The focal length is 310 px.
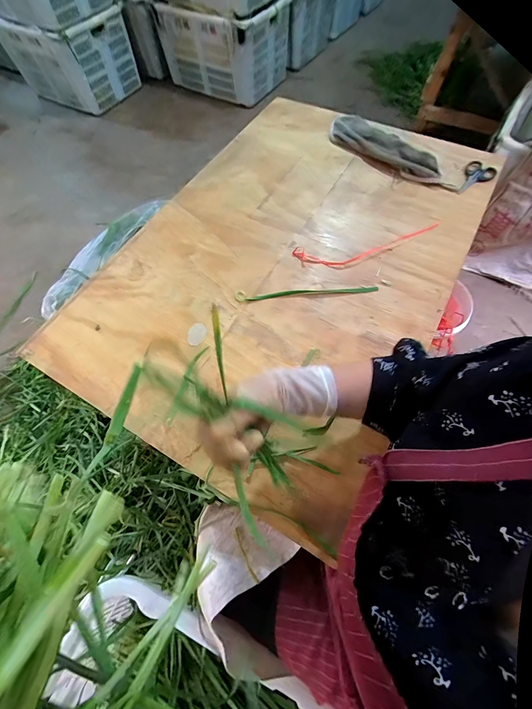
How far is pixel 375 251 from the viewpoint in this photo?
0.602m

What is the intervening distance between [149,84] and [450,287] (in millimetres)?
2376

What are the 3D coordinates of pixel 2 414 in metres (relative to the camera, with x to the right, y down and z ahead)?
(-0.891, 0.203, 1.032)

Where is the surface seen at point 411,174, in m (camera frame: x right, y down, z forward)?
(0.338, -0.417, 0.709)

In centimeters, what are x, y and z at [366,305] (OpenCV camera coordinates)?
(18.1, -8.8, 55.1)

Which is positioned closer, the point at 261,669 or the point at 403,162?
the point at 261,669

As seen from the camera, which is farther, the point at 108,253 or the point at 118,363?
the point at 108,253

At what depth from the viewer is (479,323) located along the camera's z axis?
118.6 centimetres

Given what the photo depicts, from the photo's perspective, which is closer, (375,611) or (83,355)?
(375,611)

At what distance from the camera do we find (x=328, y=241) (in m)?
0.622

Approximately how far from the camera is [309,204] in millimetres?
682

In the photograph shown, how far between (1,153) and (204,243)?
206.9 cm

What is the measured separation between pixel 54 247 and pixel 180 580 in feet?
4.697

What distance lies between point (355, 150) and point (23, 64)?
7.922ft

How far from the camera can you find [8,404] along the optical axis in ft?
3.421

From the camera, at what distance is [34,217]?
4.785 feet

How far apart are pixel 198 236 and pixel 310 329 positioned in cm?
32.0

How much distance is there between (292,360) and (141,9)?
242.4 centimetres

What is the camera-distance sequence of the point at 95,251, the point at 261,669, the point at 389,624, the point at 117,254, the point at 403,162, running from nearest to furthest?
the point at 389,624 → the point at 261,669 → the point at 117,254 → the point at 403,162 → the point at 95,251

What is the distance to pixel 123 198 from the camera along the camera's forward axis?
5.611 ft

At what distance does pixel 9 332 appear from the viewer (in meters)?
1.196

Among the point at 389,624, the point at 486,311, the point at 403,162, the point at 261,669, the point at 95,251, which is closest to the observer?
the point at 389,624

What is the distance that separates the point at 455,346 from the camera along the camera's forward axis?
1.174 m
